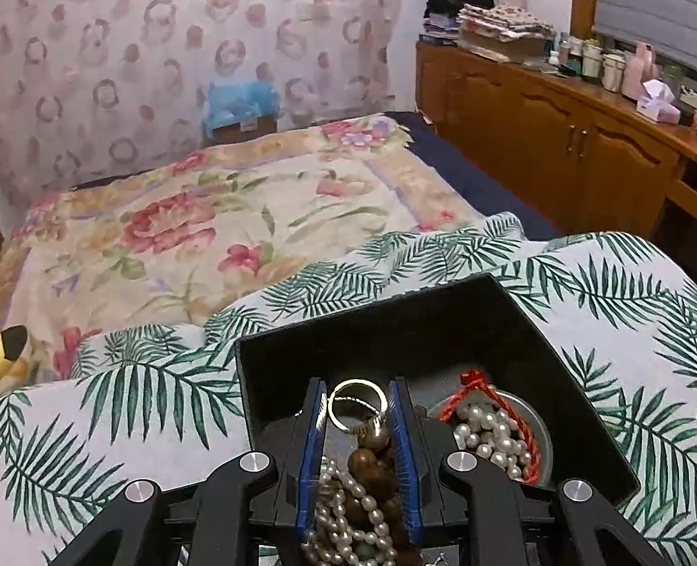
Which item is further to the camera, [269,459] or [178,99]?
[178,99]

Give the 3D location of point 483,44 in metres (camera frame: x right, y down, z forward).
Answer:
(0.590, -1.065, 1.375)

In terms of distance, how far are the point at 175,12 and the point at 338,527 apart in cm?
194.4

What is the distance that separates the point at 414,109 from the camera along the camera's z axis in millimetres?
2039

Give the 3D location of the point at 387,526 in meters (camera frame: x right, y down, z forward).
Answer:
(0.015, 0.096, 0.128)

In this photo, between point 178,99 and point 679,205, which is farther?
point 178,99

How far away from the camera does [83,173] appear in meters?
1.545

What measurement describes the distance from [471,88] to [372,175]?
3.154ft

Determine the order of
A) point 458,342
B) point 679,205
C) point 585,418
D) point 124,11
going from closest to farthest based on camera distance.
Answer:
point 585,418 < point 458,342 < point 679,205 < point 124,11

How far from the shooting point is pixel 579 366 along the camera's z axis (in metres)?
0.202

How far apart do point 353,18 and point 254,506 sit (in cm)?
203.9

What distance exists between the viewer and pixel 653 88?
80.6 cm

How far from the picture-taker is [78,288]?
2.319ft

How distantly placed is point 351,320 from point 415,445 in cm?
8.6

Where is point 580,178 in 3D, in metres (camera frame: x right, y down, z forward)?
(0.822, -0.381, 1.143)

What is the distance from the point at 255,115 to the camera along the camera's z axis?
1.649 meters

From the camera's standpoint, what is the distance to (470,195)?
0.919 metres

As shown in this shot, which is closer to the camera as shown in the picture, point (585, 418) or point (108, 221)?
point (585, 418)

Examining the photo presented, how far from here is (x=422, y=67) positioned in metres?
1.839

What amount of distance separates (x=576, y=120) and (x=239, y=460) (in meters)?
1.426

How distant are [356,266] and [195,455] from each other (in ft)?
1.746

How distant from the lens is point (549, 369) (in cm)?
14.8

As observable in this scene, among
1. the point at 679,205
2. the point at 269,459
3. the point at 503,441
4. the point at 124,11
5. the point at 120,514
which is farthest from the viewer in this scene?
the point at 124,11
